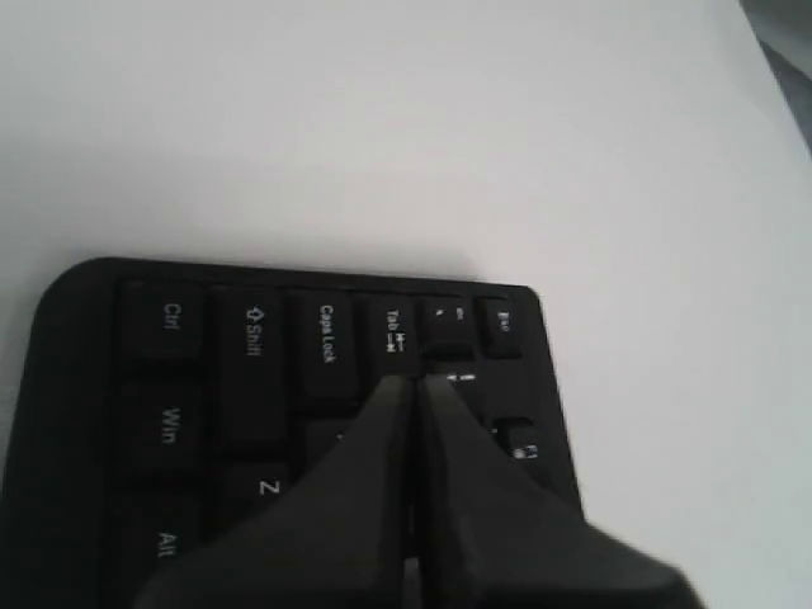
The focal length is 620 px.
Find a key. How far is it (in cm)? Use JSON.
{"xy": [161, 314], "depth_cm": 14.5}
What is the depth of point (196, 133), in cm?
18.7
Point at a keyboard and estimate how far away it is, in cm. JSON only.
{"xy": [187, 390], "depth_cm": 14.1}
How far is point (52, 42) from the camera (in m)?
0.175
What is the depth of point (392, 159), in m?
0.221
